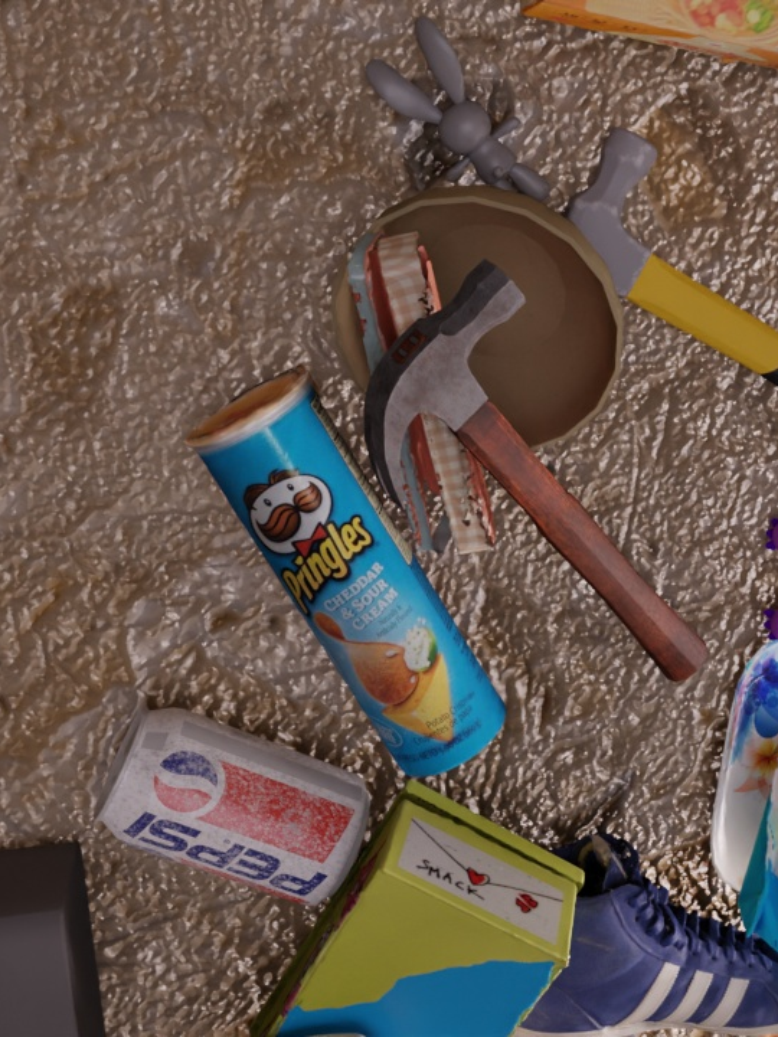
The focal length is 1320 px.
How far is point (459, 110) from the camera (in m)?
0.680
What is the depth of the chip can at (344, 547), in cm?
72.3
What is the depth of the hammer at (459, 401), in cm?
71.1
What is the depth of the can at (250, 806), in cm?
74.3
